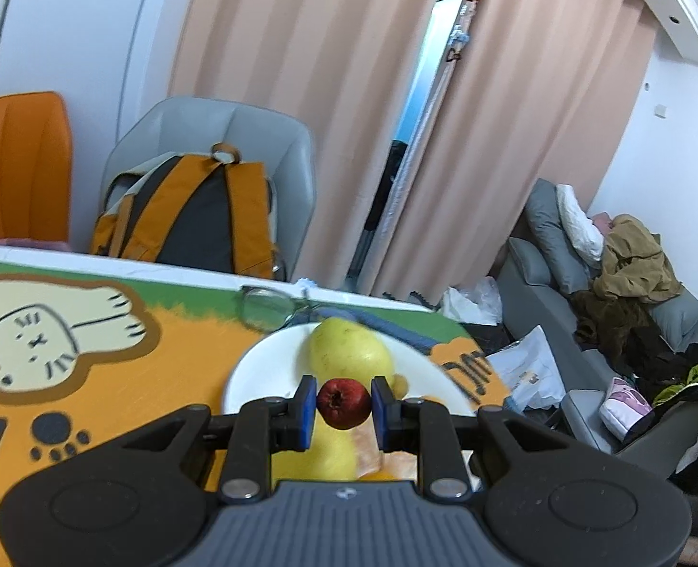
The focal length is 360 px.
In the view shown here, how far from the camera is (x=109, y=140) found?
0.74 m

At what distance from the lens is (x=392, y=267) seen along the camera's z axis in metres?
1.79

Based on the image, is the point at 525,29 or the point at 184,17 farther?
the point at 525,29

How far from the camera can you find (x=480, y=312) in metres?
1.86

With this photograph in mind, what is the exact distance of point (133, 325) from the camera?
0.29m

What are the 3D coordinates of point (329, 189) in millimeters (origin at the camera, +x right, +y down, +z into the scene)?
(-84, -407, 1496)

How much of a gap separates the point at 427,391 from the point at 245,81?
1.30 metres

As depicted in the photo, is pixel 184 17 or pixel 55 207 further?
pixel 184 17

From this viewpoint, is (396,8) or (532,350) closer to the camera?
(396,8)

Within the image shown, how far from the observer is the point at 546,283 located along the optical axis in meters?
1.76

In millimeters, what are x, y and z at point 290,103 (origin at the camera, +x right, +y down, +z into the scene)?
(-226, -709, 1257)

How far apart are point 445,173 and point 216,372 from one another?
150.0 centimetres

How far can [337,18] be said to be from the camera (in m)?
1.09

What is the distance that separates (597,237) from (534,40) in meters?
1.11

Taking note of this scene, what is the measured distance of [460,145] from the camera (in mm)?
1476

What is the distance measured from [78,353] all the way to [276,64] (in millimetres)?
1278

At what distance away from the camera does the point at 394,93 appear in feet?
4.31

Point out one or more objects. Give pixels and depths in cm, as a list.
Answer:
- small red fruit [343,402]: 12.6 cm
